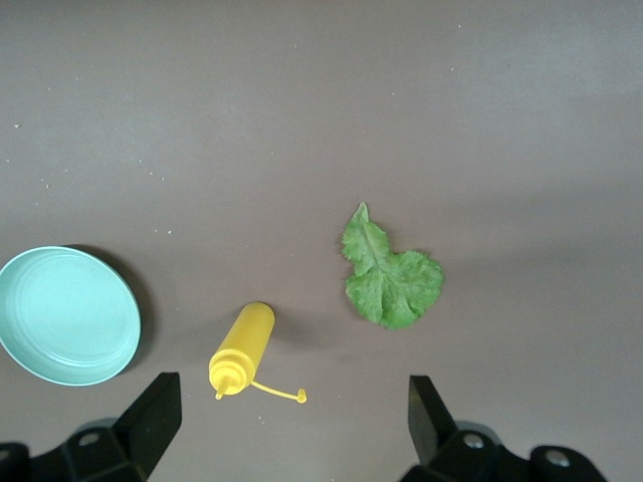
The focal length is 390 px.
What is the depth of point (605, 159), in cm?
47.0
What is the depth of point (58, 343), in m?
0.539
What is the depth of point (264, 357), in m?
0.542
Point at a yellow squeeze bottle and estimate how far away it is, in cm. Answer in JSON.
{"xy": [235, 360], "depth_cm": 38.6}
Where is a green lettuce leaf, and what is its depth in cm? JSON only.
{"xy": [392, 288], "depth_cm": 50.2}
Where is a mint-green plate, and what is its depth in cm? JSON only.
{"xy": [70, 320], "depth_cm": 53.1}
